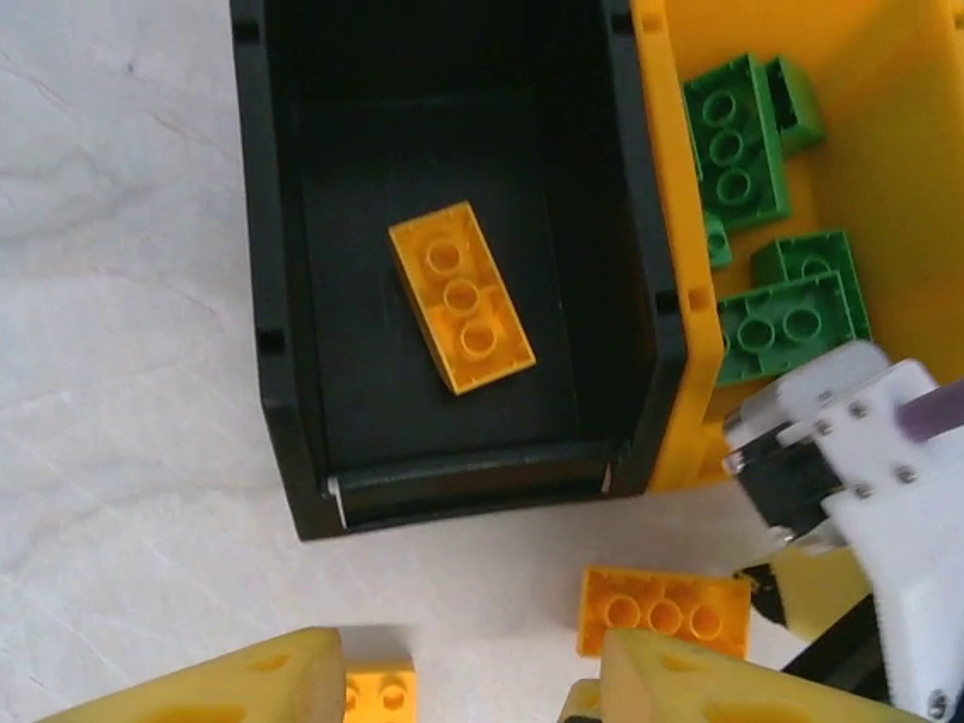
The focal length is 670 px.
If an outpainting tool extended the scene outward past the yellow lego @ (471, 328), away from the green brick @ (744, 186), which border would grow, left or right? left
If the green brick @ (744, 186) were nudged slightly to the right from the camera's view, would the green brick @ (744, 186) and the yellow lego @ (471, 328) end up closer together or further apart? further apart
